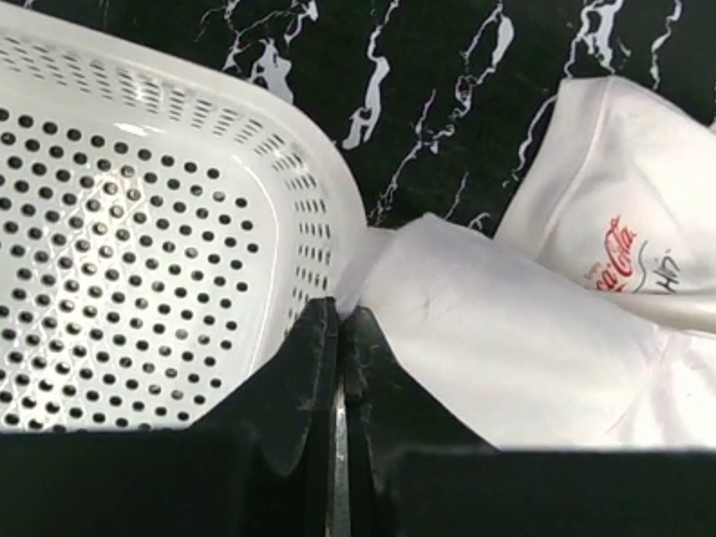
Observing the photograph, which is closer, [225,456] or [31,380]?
[225,456]

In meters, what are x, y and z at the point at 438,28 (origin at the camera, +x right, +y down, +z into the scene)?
(0.044, -0.130, 0.376)

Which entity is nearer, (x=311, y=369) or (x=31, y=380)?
(x=311, y=369)

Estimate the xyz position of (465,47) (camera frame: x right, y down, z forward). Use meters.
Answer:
(0.059, -0.120, 0.379)

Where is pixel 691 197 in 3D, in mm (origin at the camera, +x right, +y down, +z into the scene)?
(191, -40, 401)

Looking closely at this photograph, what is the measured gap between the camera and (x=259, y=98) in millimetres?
281

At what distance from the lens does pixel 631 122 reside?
1.262ft

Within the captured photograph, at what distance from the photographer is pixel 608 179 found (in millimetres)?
396

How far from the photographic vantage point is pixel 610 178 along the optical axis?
1.298ft

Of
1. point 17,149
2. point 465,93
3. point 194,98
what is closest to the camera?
point 194,98

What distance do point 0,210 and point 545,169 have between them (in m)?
0.288

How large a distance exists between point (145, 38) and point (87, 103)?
0.148ft

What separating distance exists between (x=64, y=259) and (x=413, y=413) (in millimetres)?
311

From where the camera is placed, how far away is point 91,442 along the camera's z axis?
3.5 centimetres

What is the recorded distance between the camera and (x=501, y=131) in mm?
388

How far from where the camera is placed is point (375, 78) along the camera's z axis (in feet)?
1.226

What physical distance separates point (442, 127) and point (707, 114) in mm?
161

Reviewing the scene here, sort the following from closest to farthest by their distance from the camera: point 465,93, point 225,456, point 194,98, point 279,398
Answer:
point 225,456 < point 279,398 < point 194,98 < point 465,93

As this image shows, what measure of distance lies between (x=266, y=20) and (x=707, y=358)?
0.299 metres

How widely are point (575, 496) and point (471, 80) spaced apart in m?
0.370

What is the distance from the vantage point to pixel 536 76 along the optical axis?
0.387 meters

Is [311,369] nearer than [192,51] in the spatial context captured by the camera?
Yes

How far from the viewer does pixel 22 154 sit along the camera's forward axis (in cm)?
34.5
